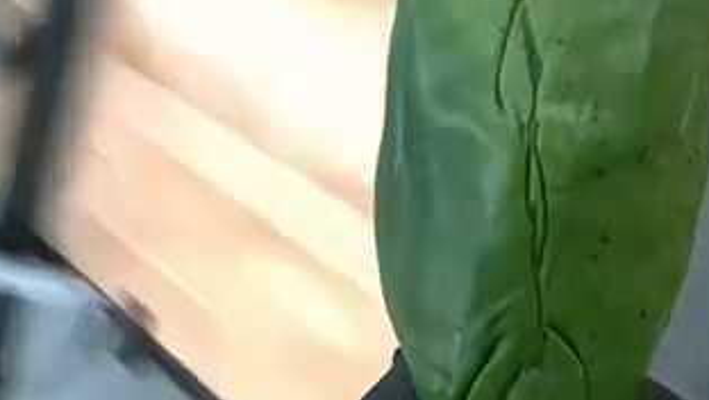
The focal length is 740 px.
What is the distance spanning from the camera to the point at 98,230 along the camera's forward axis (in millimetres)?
701

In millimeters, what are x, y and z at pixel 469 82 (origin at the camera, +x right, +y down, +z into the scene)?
(12, -12, 73)

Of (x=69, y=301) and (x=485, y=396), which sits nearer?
(x=485, y=396)

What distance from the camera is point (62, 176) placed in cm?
74.1

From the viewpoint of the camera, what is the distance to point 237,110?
0.582m

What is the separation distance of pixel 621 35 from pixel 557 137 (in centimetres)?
1.1

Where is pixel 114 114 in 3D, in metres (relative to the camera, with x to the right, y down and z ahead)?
(-0.208, -0.074, 0.685)

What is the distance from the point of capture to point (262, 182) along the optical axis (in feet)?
1.851

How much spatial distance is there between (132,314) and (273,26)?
11.19 inches

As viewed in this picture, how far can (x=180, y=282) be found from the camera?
62.4 centimetres

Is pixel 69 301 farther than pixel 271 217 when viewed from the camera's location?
Yes

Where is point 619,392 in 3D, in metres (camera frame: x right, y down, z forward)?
(0.028, 0.020, 0.074)

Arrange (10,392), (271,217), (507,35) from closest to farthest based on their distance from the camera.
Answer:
1. (507,35)
2. (271,217)
3. (10,392)

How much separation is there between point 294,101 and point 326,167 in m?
0.057

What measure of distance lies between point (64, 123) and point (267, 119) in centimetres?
27.1

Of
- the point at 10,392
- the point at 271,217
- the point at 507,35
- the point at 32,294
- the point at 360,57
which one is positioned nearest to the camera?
the point at 507,35

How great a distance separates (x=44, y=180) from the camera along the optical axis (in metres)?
0.742

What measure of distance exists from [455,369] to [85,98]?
0.698m

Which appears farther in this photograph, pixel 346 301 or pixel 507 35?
pixel 346 301

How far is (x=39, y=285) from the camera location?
0.691 metres

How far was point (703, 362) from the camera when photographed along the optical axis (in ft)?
1.154

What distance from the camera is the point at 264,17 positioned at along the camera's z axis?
566 mm
